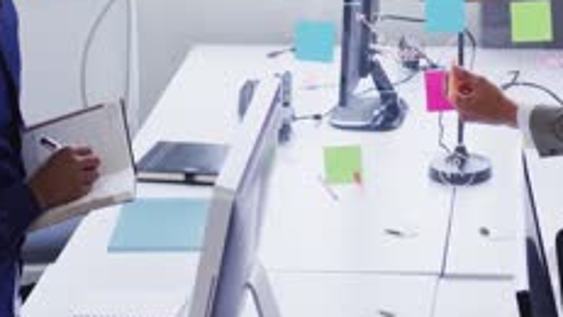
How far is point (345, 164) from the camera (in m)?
3.510
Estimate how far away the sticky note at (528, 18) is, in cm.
351.4
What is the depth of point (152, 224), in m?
3.229
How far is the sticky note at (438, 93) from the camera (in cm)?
345.3
